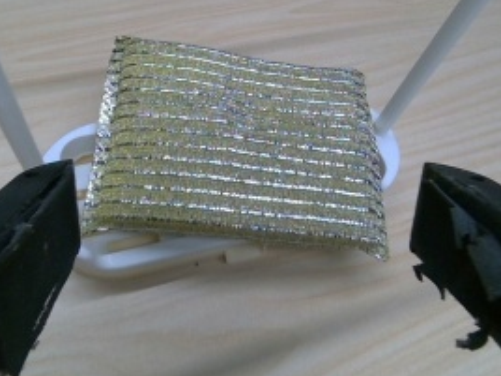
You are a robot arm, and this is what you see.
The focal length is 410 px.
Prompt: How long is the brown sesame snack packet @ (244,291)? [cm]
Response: I can't answer that: there isn't a brown sesame snack packet in the photo.

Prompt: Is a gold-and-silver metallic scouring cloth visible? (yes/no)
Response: yes

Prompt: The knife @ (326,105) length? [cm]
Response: This photo doesn't show any knife.

